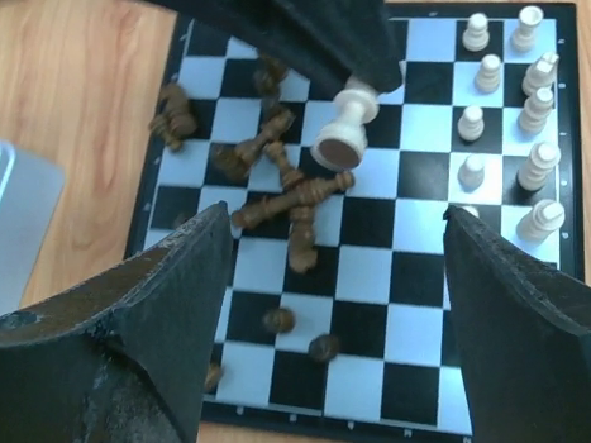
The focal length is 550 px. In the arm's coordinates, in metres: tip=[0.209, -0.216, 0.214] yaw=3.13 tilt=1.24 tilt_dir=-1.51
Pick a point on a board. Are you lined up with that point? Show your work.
Board: at (382, 399)
Going straight down, the gripper lands at: (403, 288)
Gap right in the picture ≈ -0.013 m
Gap up in the picture ≈ -0.061 m
Picture right, in the arm's axes = (cos(yaw), sin(yaw)) = (cos(3.13), sin(3.13)) = (-1.000, 0.012)
Picture up, in the arm's axes = (-sin(yaw), cos(yaw)) = (-0.012, -1.000)
Move = gap right · picture right + gap up · picture up = -0.013 · (-1.000, 0.012) + (-0.061) · (-0.012, -1.000) = (0.014, 0.061) m
Target = tip + move = (0.209, -0.216) + (0.014, 0.061) = (0.223, -0.155) m
Length of the move = √(0.014² + 0.061²) = 0.063 m
Lined up (within 0.02 m)? 0.063 ≥ 0.02, so no
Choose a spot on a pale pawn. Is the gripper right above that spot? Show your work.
Pale pawn: at (539, 76)
Going straight down, the gripper lands at: (403, 288)
Gap right in the picture ≈ 0.085 m
Gap up in the picture ≈ 0.117 m
Picture right, in the arm's axes = (cos(yaw), sin(yaw)) = (cos(3.13), sin(3.13)) = (-1.000, 0.012)
Picture up, in the arm's axes = (-sin(yaw), cos(yaw)) = (-0.012, -1.000)
Move = gap right · picture right + gap up · picture up = 0.085 · (-1.000, 0.012) + 0.117 · (-0.012, -1.000) = (-0.086, -0.116) m
Target = tip + move = (0.209, -0.216) + (-0.086, -0.116) = (0.123, -0.332) m
Length of the move = √((-0.086)² + (-0.116)²) = 0.144 m
Lined up (within 0.02 m)? 0.144 ≥ 0.02, so no
